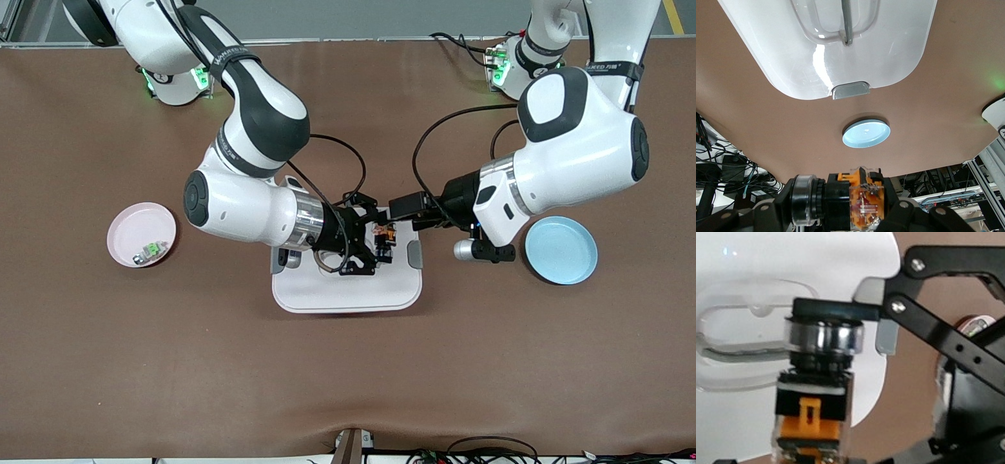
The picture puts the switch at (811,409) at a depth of 17.0 cm.
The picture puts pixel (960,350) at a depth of 17.5 cm.
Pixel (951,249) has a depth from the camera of 17.7 cm.
